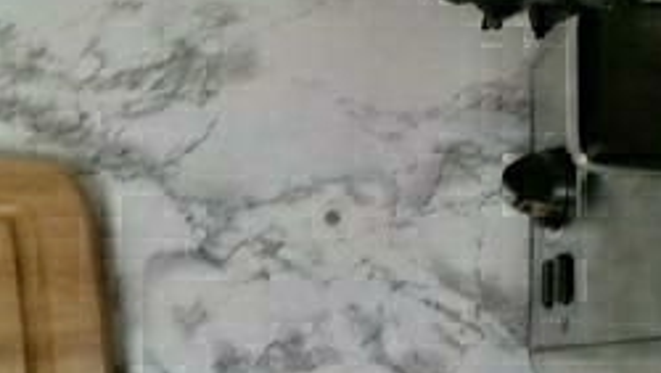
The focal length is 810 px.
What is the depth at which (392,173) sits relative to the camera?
32.6 centimetres

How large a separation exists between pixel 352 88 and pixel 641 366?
16.9cm

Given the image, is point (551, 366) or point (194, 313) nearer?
point (551, 366)

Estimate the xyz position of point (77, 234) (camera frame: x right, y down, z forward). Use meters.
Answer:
(-0.089, 0.017, 0.295)

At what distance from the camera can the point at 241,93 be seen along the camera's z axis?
33.0cm

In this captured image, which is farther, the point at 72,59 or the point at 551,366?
the point at 72,59

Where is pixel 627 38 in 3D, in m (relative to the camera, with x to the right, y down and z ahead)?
(0.065, -0.032, 0.174)

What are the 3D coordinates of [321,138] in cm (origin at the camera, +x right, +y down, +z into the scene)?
(-0.4, -1.9, 32.8)

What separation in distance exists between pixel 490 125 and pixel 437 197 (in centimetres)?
3.8

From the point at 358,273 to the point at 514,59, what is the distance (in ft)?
0.37

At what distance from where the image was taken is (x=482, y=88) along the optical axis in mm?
336

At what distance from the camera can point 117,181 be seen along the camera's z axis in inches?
12.59

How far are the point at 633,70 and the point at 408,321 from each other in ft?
0.54

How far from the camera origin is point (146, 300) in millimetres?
311

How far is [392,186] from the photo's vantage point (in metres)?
0.33

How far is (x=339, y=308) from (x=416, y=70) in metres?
0.10

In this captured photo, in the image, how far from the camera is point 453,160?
0.33 m

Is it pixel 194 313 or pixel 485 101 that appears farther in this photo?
pixel 485 101

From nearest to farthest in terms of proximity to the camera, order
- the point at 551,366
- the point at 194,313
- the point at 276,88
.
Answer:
the point at 551,366 → the point at 194,313 → the point at 276,88

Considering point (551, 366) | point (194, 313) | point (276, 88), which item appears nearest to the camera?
point (551, 366)

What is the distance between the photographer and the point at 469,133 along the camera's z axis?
1.088ft

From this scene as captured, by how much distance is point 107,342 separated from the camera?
0.956ft

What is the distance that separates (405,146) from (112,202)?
0.382 ft
